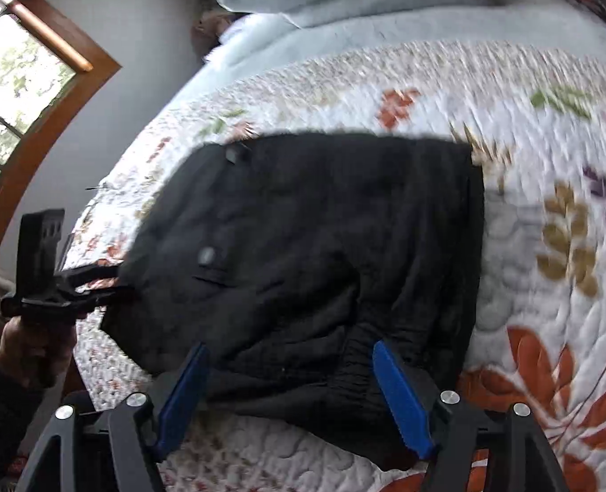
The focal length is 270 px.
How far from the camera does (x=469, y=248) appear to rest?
119 mm

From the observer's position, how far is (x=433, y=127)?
25.0cm

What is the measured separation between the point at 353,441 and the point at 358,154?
162mm

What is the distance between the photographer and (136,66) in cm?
115.5

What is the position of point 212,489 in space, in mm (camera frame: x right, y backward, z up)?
(-75, -152, -204)

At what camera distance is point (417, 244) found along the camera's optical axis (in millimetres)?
122

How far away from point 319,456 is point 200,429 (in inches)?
4.54

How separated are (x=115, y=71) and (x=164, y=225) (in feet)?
5.240

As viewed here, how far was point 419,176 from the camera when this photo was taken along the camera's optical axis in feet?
0.449

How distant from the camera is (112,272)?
0.279m

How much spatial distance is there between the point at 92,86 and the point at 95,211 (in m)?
1.022

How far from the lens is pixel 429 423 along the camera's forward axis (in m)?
0.059

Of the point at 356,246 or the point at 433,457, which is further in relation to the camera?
the point at 356,246

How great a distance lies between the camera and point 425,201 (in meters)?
0.129

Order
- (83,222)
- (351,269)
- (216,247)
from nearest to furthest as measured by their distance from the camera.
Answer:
(351,269) → (216,247) → (83,222)

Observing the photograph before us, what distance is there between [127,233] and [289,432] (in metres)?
0.459

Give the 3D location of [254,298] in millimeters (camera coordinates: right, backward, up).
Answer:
(-26, -144, -28)

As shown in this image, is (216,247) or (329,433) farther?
(216,247)

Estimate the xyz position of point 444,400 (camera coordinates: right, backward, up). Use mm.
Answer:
(43, -63, -44)

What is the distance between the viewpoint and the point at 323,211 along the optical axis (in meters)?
0.153

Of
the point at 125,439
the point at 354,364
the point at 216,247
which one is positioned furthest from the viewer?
the point at 216,247

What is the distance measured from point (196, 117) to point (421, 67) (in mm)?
531
